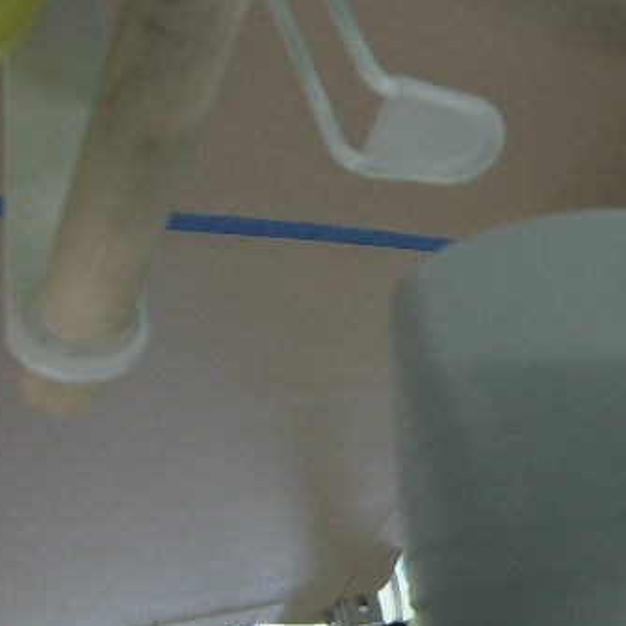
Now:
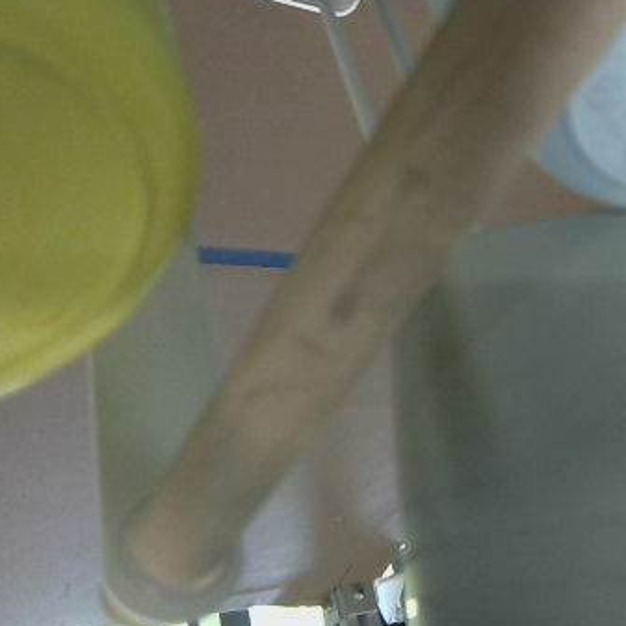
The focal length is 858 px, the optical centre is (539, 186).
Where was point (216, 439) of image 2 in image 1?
[95, 163]
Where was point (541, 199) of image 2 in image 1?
[497, 158]
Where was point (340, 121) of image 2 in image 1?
[287, 76]
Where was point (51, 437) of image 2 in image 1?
[33, 429]
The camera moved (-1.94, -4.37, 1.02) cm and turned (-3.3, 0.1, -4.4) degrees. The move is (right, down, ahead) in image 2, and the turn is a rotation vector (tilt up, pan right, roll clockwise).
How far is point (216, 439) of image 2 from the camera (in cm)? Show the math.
In image 1: (95, 163)
Lens distortion: small
Without the rotation = (95, 163) rotated by (3.3, -0.1, 4.4) degrees = (96, 79)
Disparity in y = 79 - 439 = -360 px
Pixels from centre = 79 - 186 = -107 px
Depth = (focal length * move down - pixels from centre * move ahead) / disparity = (858 * (-4.37) - (-107) * 1.02) / (-360) = (-3749.46 - (-109.14)) / (-360) = -3640.32 / (-360) = 10.1 cm
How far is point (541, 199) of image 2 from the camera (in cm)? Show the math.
In image 1: (497, 158)
Lens distortion: small
Without the rotation = (497, 158) rotated by (3.3, -0.1, 4.4) degrees = (500, 105)
Disparity in y = 105 - 199 = -94 px
Pixels from centre = 105 - 186 = -81 px
Depth = (focal length * move down - pixels from centre * move ahead) / disparity = (858 * (-4.37) - (-81) * 1.02) / (-94) = (-3749.46 - (-82.62)) / (-94) = -3666.84 / (-94) = 39.0 cm
